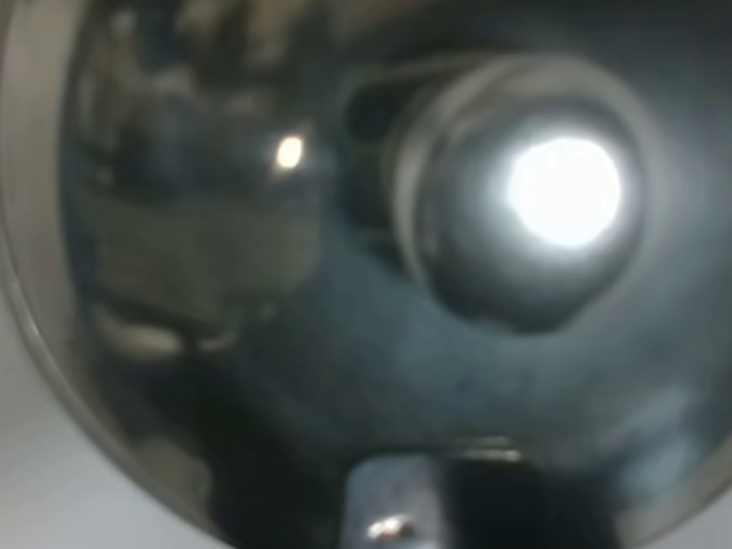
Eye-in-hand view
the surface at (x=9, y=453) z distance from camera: 211 mm
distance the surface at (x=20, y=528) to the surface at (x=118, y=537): 33 mm
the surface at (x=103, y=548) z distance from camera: 245 mm
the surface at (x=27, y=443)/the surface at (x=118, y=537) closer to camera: the surface at (x=27, y=443)
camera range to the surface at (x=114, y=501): 243 mm
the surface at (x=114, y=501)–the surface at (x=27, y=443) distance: 36 mm
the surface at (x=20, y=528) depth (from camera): 219 mm
